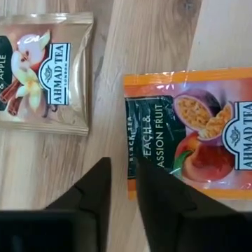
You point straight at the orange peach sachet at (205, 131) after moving 0.040 m to the right and 0.016 m up.
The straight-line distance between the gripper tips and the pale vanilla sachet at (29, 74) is 0.072 m.
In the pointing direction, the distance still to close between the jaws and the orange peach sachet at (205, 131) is 0.007 m.
